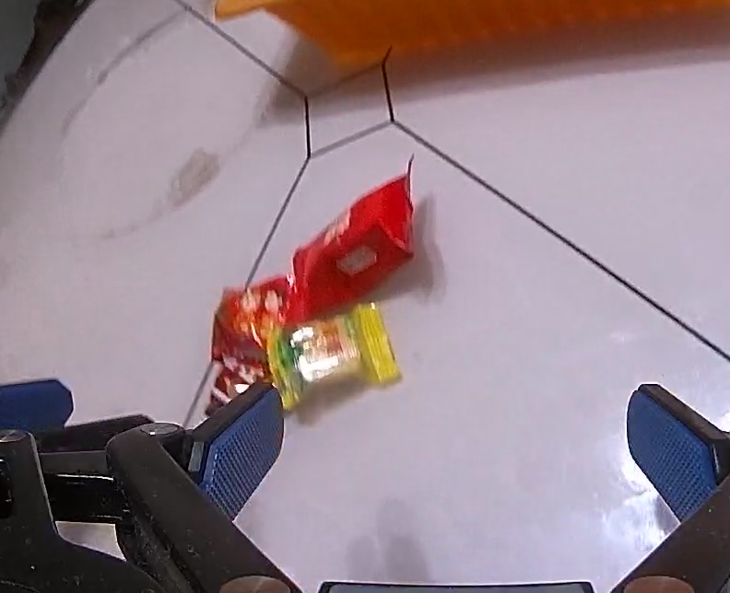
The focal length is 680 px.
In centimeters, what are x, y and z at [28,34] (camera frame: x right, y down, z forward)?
(-149.9, -108.0, 258.1)

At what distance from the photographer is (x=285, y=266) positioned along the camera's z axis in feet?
1.00

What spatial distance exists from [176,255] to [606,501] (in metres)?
0.24

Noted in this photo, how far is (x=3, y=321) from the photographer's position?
40.0 centimetres

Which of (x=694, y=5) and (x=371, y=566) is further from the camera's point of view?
(x=694, y=5)

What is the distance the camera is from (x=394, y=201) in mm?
253

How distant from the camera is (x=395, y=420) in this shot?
245mm

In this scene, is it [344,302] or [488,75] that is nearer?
[344,302]

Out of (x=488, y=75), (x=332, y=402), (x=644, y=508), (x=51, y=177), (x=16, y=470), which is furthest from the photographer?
(x=51, y=177)

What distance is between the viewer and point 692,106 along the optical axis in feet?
0.81

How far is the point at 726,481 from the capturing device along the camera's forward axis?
7.6cm

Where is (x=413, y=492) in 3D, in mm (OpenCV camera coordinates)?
(15, 67, 229)

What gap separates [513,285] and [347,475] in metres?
0.09

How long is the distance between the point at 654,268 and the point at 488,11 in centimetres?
14.9

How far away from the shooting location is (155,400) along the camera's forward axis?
305 mm

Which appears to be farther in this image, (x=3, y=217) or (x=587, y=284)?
(x=3, y=217)

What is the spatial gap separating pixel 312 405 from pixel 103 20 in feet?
1.55

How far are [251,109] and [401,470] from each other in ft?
0.76

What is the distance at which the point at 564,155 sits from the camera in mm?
265

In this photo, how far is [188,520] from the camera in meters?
0.07

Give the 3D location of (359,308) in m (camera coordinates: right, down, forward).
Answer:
(-0.002, 0.005, 0.266)

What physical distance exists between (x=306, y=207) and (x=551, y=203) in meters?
0.12

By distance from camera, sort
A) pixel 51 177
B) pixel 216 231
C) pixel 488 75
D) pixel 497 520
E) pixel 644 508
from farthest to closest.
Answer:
pixel 51 177 → pixel 216 231 → pixel 488 75 → pixel 497 520 → pixel 644 508
